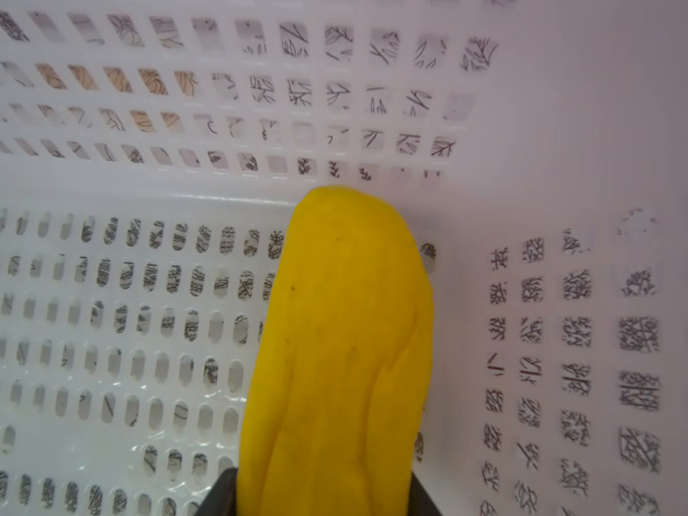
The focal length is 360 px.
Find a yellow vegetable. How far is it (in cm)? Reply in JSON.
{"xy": [345, 350], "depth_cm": 7.8}
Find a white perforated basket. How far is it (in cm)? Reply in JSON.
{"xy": [75, 139], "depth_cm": 12.6}
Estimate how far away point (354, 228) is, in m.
0.088
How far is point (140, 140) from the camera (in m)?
0.122
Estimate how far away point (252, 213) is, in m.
0.140
